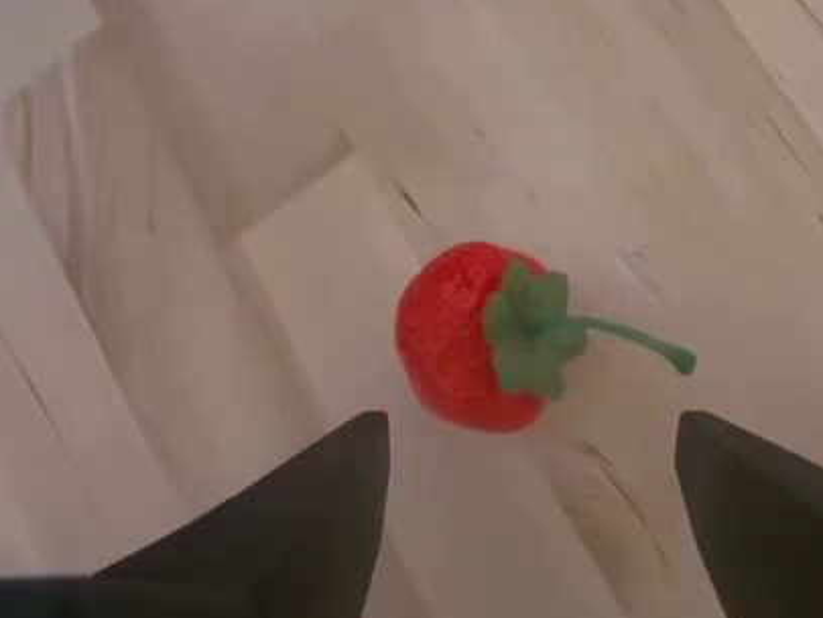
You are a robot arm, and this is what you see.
Left/right offset of the red strawberry at pixel column 484, row 334 with respect to the end effector? Report lengths in inches.
left: 0.4 in

how far forward along the approach axis is the red strawberry at pixel column 484, row 334 relative to the finger tips
Report lengths in inches.
0.7 in

